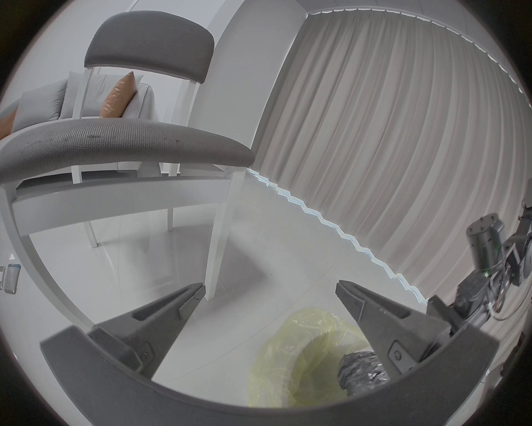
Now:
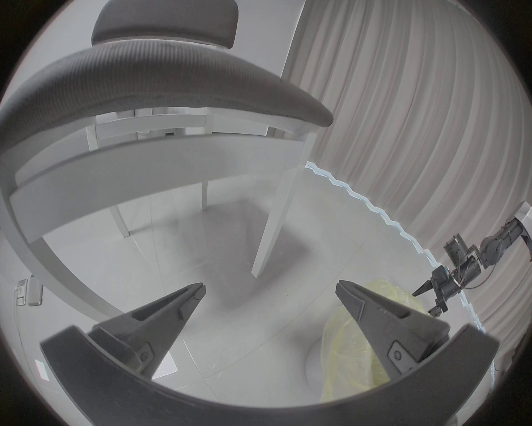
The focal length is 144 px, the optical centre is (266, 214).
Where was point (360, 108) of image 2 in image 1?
[334, 139]
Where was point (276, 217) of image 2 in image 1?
[216, 244]
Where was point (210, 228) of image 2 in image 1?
[172, 249]
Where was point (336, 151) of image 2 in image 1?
[309, 180]
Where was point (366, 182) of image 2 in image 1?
[337, 210]
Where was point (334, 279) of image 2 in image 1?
[290, 307]
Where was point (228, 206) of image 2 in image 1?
[193, 229]
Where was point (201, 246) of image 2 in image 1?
[160, 266]
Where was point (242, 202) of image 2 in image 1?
[208, 227]
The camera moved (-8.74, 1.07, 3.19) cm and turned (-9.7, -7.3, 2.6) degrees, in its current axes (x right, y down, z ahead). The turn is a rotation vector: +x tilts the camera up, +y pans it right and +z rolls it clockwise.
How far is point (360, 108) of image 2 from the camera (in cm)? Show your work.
Match in image 1: (334, 139)
Lens distortion: too large to triangulate
Depth by eye ~ 97.4 cm
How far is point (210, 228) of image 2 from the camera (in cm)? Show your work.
Match in image 1: (172, 249)
Lens distortion: too large to triangulate
Depth by eye ~ 53.3 cm
